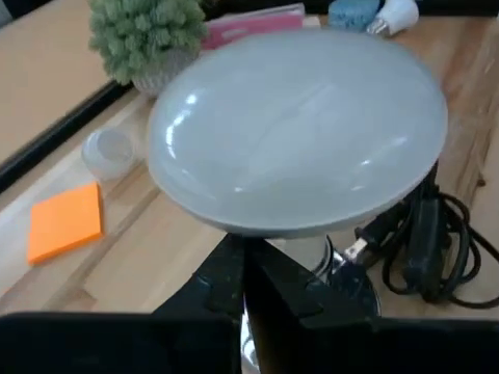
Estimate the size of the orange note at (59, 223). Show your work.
True size ≈ 7.6 cm
Edges: (29, 236), (100, 207)
Size in pixels = √((100 - 29)² + (236 - 207)²) = 77 px
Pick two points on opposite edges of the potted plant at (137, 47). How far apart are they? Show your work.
True size ≈ 13.3 cm
Edges: (92, 47), (200, 47)
Size in pixels = 200 - 92 = 108 px
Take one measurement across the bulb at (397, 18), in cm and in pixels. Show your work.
True size ≈ 5.2 cm
Edges: (375, 18), (418, 18)
Size in pixels = 418 - 375 = 43 px
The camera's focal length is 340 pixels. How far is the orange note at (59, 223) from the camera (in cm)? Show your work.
Distance from the camera = focal length × true size / size in pixels = 340 × 7.6 / 77 = 33.6 cm
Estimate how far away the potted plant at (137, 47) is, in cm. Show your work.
Distance from the camera = focal length × true size / size in pixels = 340 × 13.3 / 108 = 41.9 cm
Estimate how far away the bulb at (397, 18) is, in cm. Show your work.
Distance from the camera = focal length × true size / size in pixels = 340 × 5.2 / 43 = 41.1 cm
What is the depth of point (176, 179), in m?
0.105
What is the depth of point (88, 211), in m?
0.337
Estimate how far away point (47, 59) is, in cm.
72.2
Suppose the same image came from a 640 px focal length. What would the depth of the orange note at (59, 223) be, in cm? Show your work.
Distance from the camera = focal length × true size / size in pixels = 640 × 7.6 / 77 = 63.2 cm
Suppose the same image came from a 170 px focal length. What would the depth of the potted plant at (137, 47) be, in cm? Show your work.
Distance from the camera = focal length × true size / size in pixels = 170 × 13.3 / 108 = 20.9 cm
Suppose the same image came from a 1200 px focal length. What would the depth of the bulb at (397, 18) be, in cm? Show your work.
Distance from the camera = focal length × true size / size in pixels = 1200 × 5.2 / 43 = 145.1 cm
